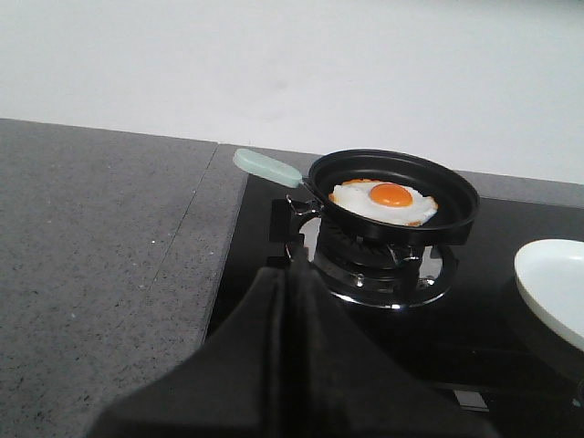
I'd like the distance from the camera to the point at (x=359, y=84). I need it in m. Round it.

That's 0.67 meters.

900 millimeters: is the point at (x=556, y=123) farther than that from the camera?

no

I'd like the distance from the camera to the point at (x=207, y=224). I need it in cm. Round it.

It's roughly 51 centimeters from the lens.

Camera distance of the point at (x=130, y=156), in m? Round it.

0.64 meters, roughly.

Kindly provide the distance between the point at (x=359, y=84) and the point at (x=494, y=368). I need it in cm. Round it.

Straight line: 44 centimeters.

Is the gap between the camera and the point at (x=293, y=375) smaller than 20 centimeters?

yes

